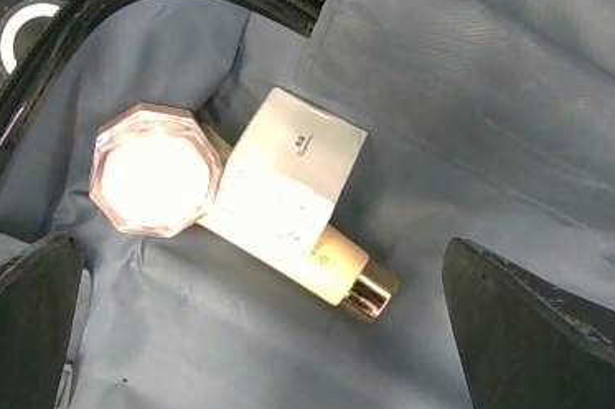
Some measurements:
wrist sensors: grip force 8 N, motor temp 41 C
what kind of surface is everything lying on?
The items are lying on wrinkled grey-blue fabric.
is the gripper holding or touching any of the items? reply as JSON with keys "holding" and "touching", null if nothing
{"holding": null, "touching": null}
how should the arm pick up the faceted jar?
Grip it gently around its sides with low force, since the faceted surface could be slippery or get scratched.
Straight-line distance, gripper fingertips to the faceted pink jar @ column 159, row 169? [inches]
Roughly 7.2 inches.
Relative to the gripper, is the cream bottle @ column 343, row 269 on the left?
No.
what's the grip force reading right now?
The grip force reads 8 N.
